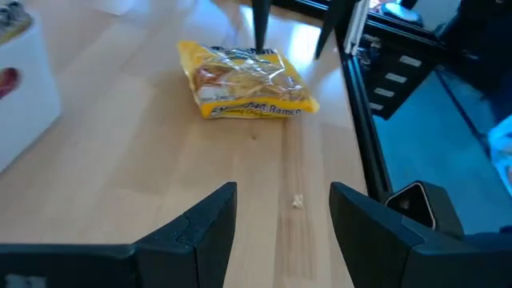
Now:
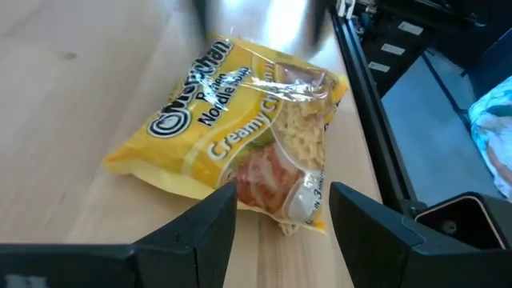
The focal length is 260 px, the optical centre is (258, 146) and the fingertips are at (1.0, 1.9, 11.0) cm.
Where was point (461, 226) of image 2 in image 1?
[412, 205]
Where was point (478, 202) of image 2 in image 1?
[421, 186]
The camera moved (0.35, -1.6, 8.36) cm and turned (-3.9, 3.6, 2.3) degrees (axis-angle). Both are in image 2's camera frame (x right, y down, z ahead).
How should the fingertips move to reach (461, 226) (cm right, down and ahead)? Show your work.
Match in image 1: (412, 205)
Lens distortion: small
With the camera's turn undone = (412, 205) rotated by (3.9, -3.6, -2.3) degrees = (391, 179)
Disparity in x = 391 − 461 = -70 px
Pixels from centre = 391 − 258 = 133 px
Depth = (focal length × move right − pixels from centre × move ahead) / disparity = (260 × 0.35 − 133 × 8.36) / (-70) = (91 − 1111.88) / (-70) = -1020.88 / (-70) = 14.6 cm
Right of the camera ≈ 11.6 cm
Down from the camera ≈ 4.6 cm
From the fingertips = (right, down, depth) − fingertips = (11.6, 4.6, 14.6) − (1.0, 1.9, 11.0) = (10.6, 2.7, 3.6) cm
Between the fingers? no
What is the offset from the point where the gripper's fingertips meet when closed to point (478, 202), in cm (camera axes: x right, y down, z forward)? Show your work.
Match in image 1: (421, 186)
Lens distortion: small
With the camera's turn undone = (421, 186) rotated by (3.9, -3.6, -2.3) degrees = (399, 161)
Disparity in x = 399 − 478 = -79 px
Pixels from centre = 399 − 258 = 141 px
Depth = (focal length × move right − pixels from centre × move ahead) / disparity = (260 × 0.35 − 141 × 8.36) / (-79) = (91 − 1178.76) / (-79) = -1087.76 / (-79) = 13.8 cm
Right of the camera ≈ 11.9 cm
Down from the camera ≈ 3.0 cm
From the fingertips = (right, down, depth) − fingertips = (11.9, 3.0, 13.8) − (1.0, 1.9, 11.0) = (10.9, 1.1, 2.8) cm
Between the fingers? no
